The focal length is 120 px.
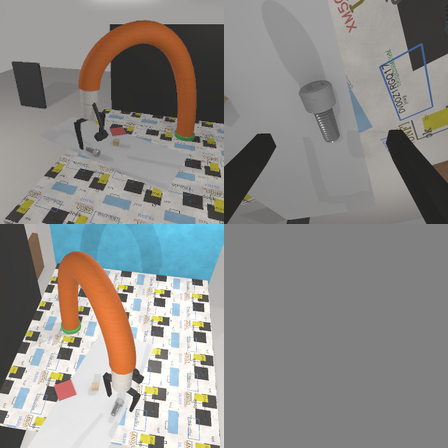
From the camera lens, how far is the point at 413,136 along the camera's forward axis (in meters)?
0.17

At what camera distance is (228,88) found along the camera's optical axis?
0.13m

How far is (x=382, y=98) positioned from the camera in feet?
0.45

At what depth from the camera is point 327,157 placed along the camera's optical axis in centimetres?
19.7

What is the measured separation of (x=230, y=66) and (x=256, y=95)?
0.03m

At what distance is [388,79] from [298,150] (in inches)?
6.08

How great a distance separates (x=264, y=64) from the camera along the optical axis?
12.0 cm

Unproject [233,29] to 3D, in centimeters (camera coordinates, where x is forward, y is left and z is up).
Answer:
(10.5, 8.2, 6.6)

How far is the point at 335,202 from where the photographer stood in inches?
11.49

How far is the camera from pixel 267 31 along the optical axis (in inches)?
4.13

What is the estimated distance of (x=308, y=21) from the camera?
0.329 ft

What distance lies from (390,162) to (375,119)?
1.84m

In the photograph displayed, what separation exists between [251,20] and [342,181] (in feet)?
0.85

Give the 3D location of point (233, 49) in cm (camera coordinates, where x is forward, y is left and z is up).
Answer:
(11.3, 8.8, 5.4)

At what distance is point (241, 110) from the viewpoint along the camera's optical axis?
149 millimetres

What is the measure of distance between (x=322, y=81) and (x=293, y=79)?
31mm

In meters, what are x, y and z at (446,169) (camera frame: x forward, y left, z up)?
(1.615, -1.518, -0.785)
